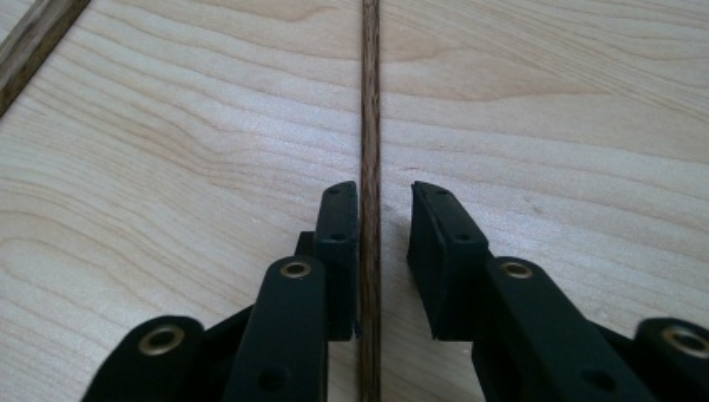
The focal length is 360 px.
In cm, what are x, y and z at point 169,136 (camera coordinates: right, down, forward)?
(-6.4, -2.2, 12.6)

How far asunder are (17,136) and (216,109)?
0.070 meters

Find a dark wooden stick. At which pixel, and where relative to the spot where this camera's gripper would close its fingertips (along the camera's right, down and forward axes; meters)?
[372, 108], offset (-0.002, -0.040, 0.018)

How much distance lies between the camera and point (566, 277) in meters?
0.109

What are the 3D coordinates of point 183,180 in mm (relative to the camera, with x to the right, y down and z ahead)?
(-57, -7, 121)

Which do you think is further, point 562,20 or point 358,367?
point 562,20

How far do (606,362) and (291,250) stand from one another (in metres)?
0.083

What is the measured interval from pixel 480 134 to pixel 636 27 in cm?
8.3

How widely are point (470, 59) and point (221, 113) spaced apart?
95 millimetres

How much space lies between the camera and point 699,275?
4.31 inches

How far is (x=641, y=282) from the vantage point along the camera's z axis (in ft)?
0.357

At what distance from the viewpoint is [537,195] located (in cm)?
11.8

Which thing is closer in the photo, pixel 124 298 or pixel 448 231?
pixel 448 231

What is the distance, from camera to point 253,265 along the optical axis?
0.111 meters

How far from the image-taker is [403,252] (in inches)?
4.29

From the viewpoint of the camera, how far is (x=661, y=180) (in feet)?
0.394

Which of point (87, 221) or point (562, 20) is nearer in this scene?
point (87, 221)

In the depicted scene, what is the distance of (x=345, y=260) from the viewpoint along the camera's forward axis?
2.86 inches
